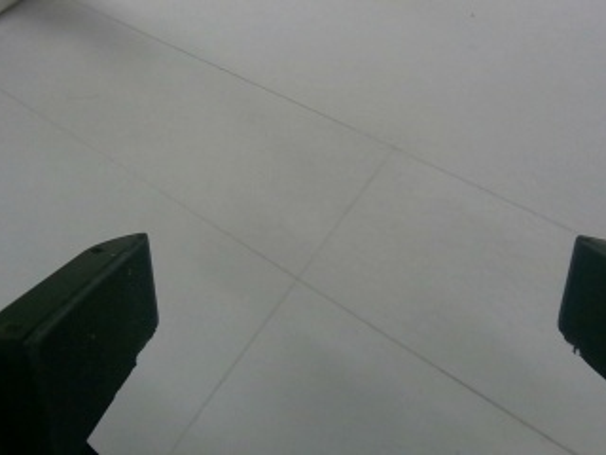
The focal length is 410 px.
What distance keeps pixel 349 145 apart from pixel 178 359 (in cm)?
14.4

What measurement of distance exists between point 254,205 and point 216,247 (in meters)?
0.030

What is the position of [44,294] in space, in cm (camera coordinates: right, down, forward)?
(-4.2, 1.1, 6.7)

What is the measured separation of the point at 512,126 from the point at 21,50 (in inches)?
13.58

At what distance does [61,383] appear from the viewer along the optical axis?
2.44 inches

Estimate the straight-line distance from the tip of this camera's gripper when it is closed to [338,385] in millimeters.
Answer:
90

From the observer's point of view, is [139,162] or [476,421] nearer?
[476,421]

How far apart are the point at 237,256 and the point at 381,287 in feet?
0.242

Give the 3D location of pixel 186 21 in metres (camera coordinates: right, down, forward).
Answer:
(-0.086, -0.152, 0.305)

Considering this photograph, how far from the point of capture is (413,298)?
0.191 m

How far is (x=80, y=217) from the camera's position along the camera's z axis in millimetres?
234

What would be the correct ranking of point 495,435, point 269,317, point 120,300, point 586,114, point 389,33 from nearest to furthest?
point 120,300 < point 495,435 < point 269,317 < point 586,114 < point 389,33

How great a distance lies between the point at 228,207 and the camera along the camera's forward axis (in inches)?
8.90

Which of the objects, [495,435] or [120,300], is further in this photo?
[495,435]

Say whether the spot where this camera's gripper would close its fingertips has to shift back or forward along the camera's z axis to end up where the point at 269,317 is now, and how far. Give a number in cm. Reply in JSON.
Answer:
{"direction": "forward", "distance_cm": 8.3}

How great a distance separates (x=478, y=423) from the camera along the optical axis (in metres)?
0.163

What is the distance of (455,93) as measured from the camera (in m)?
0.245

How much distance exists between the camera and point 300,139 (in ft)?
0.794

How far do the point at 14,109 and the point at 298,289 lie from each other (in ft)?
0.773

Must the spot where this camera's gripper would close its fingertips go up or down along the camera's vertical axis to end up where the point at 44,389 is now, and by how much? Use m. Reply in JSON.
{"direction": "down", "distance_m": 0.016}

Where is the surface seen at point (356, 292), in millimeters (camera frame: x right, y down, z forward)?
(26, 31, 195)

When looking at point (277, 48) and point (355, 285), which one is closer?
point (355, 285)

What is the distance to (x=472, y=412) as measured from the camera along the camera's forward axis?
6.51 inches

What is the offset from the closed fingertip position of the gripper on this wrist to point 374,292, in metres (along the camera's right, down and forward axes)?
(0.021, 0.025, 0.082)

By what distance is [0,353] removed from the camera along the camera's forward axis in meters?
0.056

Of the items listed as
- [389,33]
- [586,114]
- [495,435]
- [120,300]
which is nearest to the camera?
[120,300]

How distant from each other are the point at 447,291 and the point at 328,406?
0.075m
